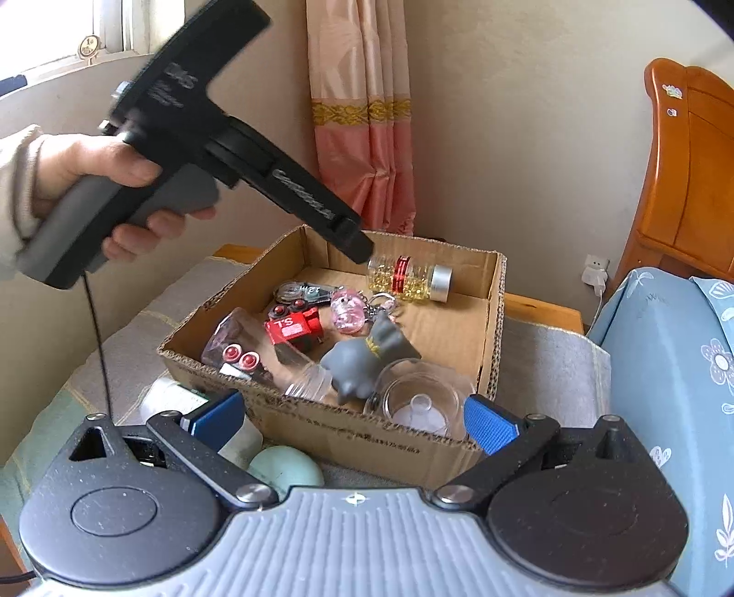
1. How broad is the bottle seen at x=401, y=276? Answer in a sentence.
The true width of the bottle seen at x=401, y=276 is 4.9 centimeters.
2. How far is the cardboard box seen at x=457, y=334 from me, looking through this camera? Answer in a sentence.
The estimated depth of the cardboard box seen at x=457, y=334 from the camera is 34.1 centimeters.
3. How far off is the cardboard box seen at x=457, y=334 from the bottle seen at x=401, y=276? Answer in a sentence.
A straight line from the bottle seen at x=401, y=276 to the cardboard box seen at x=457, y=334 would be 8.6 centimeters long.
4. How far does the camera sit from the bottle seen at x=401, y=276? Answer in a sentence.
The z-distance from the camera to the bottle seen at x=401, y=276 is 36.3 centimeters.
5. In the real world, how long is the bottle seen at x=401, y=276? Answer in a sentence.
The longest side of the bottle seen at x=401, y=276 is approximately 9.1 centimeters.
